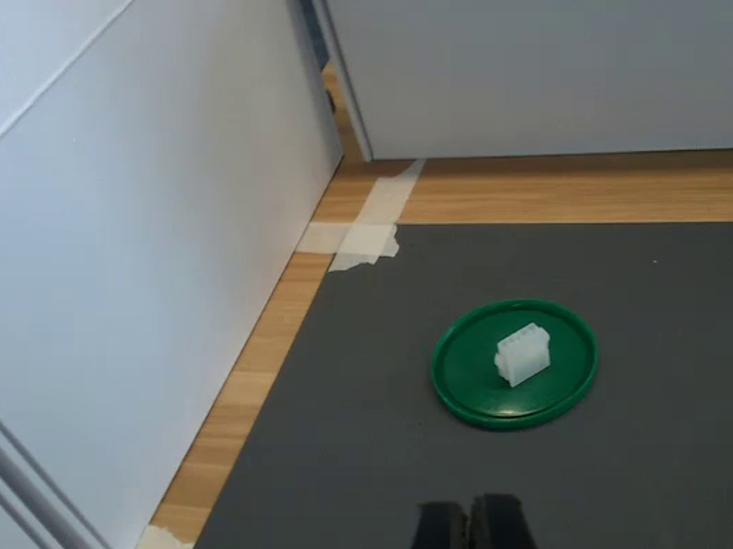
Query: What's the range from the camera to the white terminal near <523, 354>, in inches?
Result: 16.7 in.
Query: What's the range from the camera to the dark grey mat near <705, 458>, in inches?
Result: 15.1 in.
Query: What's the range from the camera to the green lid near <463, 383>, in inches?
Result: 17.2 in.
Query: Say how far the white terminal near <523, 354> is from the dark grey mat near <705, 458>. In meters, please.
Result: 0.099 m.
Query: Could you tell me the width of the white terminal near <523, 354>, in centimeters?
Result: 3.1 cm.
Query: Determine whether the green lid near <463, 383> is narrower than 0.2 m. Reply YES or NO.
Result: YES.
